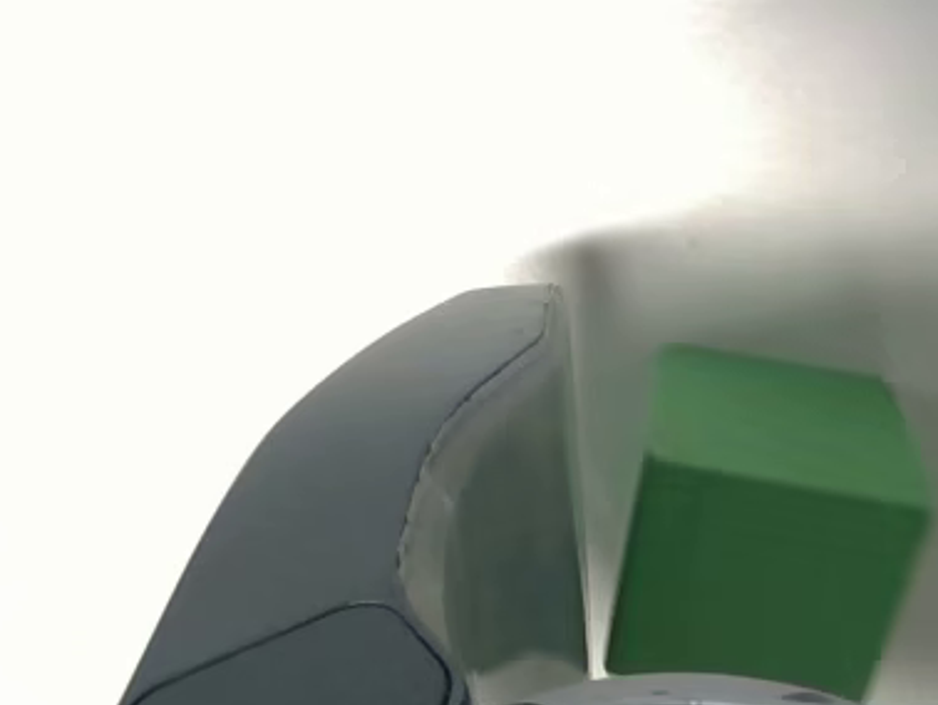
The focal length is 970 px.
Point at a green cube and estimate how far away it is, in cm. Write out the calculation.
Location: (780, 507)
Edges: (636, 506), (916, 552)
Span in the image = sqrt((916 - 636)^2 + (552 - 506)^2) = 284 px
Physical span ≈ 3.6 cm
Depth = focal length * physical span / span in the image = 970 * 3.6 / 284 = 12.3 cm
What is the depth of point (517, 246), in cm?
16.3
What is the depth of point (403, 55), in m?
0.151
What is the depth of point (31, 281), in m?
0.178
